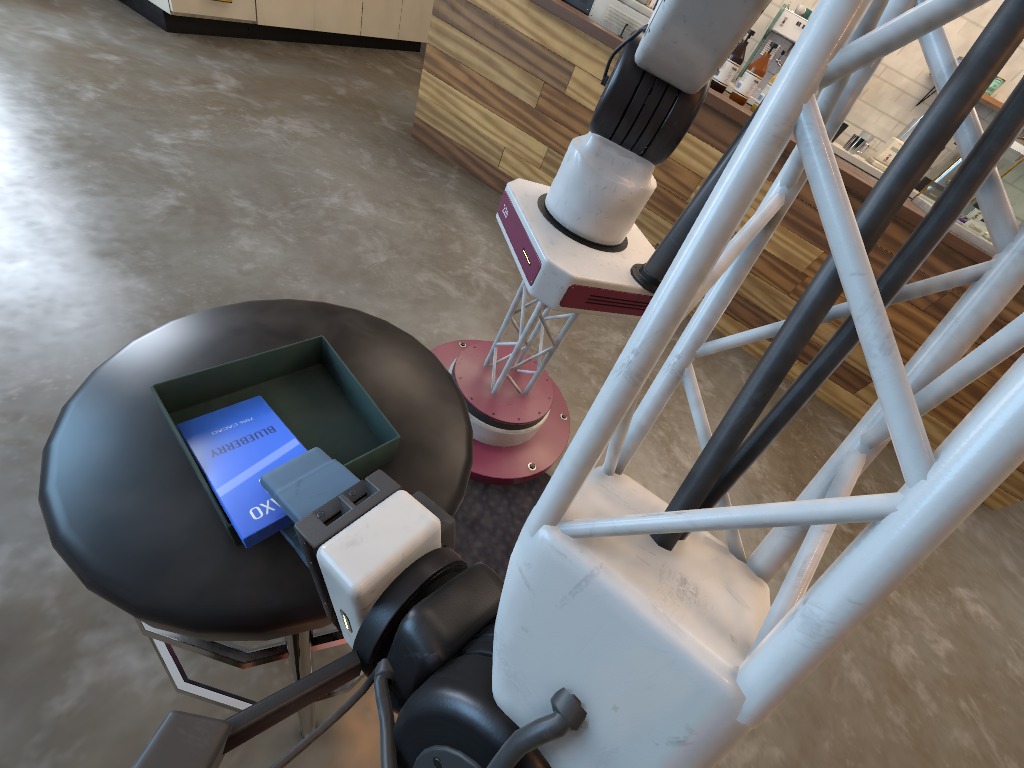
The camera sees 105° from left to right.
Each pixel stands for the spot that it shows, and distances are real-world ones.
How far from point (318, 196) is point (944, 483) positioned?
2.102 meters

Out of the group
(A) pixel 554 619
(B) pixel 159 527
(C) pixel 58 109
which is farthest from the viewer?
(C) pixel 58 109

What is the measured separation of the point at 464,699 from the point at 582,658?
0.181ft

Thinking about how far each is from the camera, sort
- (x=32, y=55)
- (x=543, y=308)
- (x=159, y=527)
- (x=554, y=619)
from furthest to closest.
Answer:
1. (x=32, y=55)
2. (x=543, y=308)
3. (x=159, y=527)
4. (x=554, y=619)

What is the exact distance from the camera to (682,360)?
0.167m

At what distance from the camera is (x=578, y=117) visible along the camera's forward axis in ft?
6.686

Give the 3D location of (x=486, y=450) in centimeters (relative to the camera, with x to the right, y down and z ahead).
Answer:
(-7.6, 19.8, 117.5)

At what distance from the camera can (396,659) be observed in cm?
17.7

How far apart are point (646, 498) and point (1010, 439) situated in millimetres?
114

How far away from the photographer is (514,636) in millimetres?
132

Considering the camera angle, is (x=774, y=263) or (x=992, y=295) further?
(x=774, y=263)

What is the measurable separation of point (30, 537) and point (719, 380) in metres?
2.340

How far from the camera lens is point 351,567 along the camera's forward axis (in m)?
0.183

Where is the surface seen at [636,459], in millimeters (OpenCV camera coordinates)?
(453, 275, 1440)

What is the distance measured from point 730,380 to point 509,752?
2225 millimetres

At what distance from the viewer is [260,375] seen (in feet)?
1.164

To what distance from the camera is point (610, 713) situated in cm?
11.5

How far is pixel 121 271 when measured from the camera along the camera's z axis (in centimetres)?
116.6

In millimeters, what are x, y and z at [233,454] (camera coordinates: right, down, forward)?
(-202, 51, 286)

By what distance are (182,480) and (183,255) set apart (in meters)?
1.374

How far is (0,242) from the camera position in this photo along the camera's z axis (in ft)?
3.568

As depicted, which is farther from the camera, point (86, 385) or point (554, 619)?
point (86, 385)

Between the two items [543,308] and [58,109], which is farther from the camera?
[58,109]
